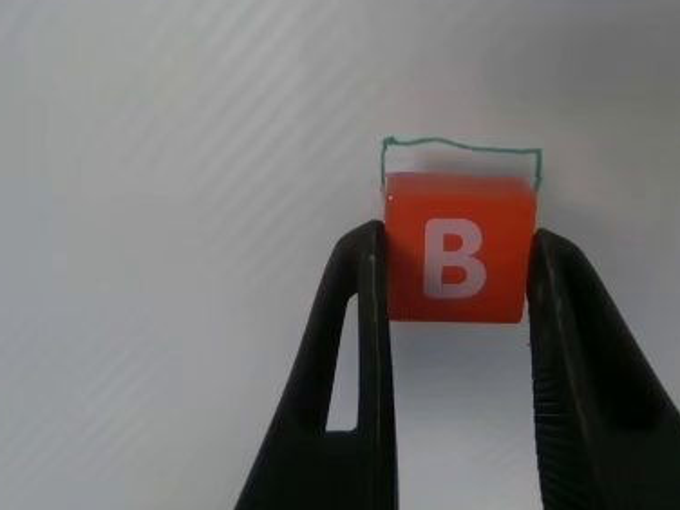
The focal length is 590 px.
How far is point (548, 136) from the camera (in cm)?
14.5
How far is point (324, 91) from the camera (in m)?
0.14
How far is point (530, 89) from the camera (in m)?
0.14
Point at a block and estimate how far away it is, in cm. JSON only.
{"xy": [460, 217], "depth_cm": 12.6}
